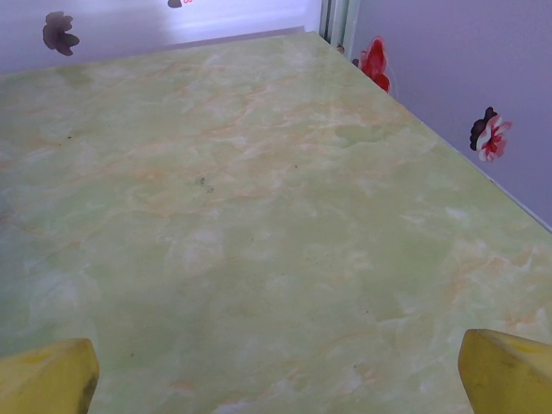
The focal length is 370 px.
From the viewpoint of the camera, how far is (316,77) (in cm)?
35.4

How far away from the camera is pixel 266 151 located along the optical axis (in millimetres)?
271

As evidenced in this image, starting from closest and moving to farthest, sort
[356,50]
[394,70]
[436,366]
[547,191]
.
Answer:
[436,366], [547,191], [394,70], [356,50]

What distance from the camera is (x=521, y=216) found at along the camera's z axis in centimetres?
23.0

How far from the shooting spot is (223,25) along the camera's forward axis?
421 millimetres

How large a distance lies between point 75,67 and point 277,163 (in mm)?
252

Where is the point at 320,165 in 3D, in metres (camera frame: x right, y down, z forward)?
(0.032, -0.030, 0.261)

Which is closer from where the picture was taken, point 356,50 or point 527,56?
point 527,56

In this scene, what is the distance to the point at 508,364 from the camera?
75 millimetres

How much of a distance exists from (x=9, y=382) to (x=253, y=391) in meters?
0.106

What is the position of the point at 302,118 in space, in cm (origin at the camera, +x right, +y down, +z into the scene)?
(2.2, -7.3, 30.3)

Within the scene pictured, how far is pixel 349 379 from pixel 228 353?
0.055 metres

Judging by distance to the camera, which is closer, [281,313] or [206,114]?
[281,313]

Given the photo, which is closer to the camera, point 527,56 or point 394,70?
point 527,56

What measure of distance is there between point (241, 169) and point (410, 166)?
0.395 feet

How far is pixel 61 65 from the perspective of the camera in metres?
0.383

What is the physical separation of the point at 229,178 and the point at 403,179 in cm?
12.0

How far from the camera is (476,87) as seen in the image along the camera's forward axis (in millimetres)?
322

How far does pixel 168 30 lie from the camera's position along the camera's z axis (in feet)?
1.319

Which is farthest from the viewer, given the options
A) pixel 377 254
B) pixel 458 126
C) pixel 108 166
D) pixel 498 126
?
pixel 458 126

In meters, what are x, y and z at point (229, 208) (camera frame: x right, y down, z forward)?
(-0.030, 0.001, 0.230)

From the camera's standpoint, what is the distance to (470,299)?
7.41 inches

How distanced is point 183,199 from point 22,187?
0.364 feet
